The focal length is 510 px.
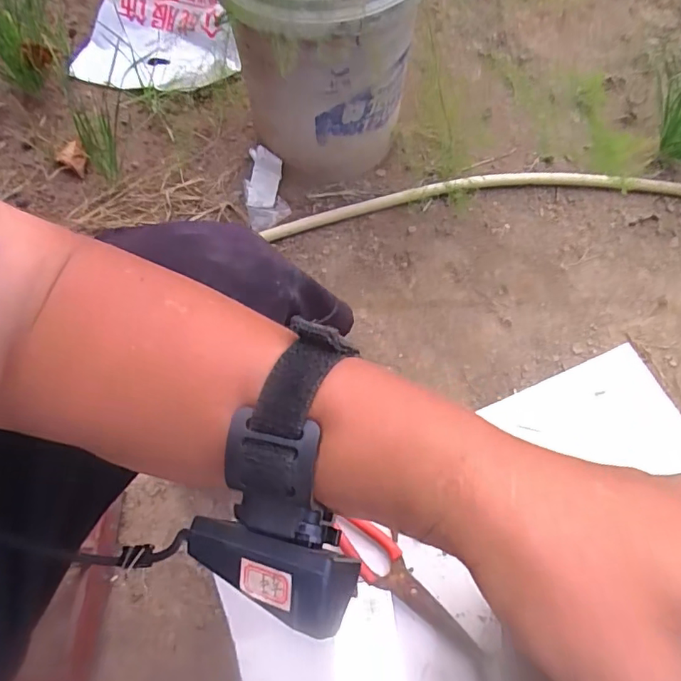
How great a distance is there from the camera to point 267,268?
0.36 m

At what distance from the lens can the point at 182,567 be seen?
2.323ft

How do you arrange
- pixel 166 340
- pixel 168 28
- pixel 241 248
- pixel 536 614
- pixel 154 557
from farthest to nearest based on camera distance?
pixel 168 28 → pixel 241 248 → pixel 154 557 → pixel 166 340 → pixel 536 614

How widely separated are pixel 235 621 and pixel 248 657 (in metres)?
0.02

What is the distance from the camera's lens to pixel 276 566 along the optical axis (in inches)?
8.07

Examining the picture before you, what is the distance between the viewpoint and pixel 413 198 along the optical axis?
0.90m

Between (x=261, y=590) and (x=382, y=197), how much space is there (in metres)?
0.78

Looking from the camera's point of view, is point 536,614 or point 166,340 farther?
point 166,340

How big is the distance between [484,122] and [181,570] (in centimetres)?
92.3

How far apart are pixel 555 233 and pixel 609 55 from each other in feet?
1.39

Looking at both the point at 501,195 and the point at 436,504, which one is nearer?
the point at 436,504

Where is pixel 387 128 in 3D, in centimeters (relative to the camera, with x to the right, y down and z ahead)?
(8.0, -36.5, 86.7)

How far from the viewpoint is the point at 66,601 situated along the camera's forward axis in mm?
701

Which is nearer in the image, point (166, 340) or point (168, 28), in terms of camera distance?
point (166, 340)

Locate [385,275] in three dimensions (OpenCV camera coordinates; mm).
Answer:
(75, -111, 860)

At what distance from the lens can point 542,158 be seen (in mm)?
920

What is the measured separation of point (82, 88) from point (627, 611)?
1.21 metres

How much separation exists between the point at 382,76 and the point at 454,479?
28.28 inches

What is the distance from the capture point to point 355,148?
34.51 inches

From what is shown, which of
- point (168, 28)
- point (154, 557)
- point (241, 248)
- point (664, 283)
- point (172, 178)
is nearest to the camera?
point (154, 557)

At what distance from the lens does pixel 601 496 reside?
6.56 inches

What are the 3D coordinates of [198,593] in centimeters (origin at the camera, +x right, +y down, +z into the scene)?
(-19.0, 33.7, 70.1)

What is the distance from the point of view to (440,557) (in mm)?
364
